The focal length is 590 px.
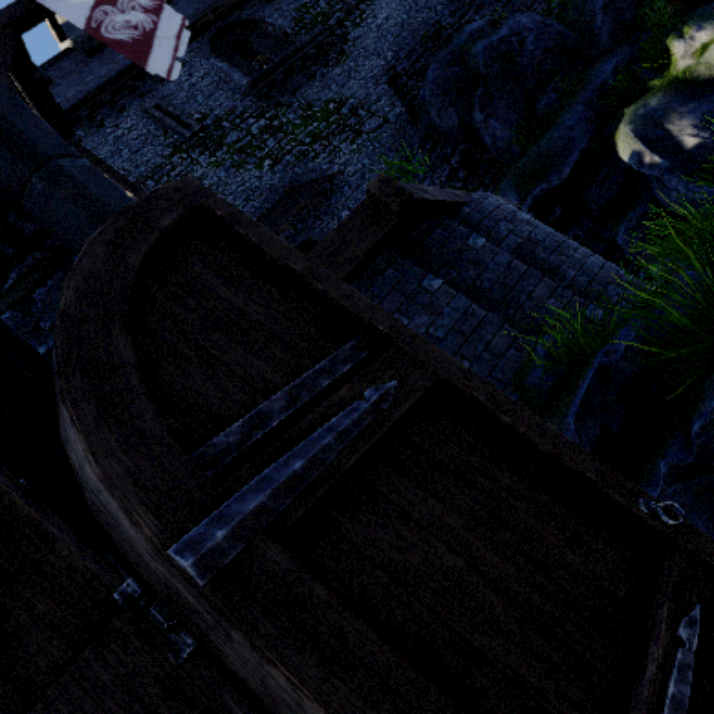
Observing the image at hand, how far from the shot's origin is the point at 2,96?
11.2 feet

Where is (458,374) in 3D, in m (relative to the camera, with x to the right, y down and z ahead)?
(0.40, 0.06, 2.33)

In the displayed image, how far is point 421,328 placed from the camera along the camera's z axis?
5889mm

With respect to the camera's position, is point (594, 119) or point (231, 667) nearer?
point (231, 667)

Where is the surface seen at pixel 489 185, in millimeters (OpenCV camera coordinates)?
(4157, -5412, 17950)

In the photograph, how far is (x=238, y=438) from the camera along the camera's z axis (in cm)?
188

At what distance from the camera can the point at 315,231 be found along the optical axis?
61.2ft

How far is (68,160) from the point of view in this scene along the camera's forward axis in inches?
135

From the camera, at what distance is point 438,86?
59.0ft

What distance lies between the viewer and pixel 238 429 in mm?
1902

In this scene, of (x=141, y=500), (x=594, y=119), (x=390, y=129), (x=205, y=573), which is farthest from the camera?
(x=390, y=129)

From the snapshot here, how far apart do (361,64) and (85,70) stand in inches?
412

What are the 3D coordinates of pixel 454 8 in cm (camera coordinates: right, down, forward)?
(392, -1402, 2234)

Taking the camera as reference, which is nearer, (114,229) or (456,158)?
(114,229)

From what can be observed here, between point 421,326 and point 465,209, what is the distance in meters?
2.22

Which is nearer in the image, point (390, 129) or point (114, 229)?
point (114, 229)

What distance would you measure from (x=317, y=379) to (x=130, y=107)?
22.7 m

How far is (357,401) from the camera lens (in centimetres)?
206

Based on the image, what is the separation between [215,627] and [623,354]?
3.58 metres

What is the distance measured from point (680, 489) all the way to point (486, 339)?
244 centimetres

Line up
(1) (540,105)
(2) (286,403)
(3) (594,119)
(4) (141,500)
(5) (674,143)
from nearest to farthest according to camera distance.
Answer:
(4) (141,500), (2) (286,403), (5) (674,143), (3) (594,119), (1) (540,105)

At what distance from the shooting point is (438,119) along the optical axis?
18.3 metres

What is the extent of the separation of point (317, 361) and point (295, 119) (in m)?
20.4
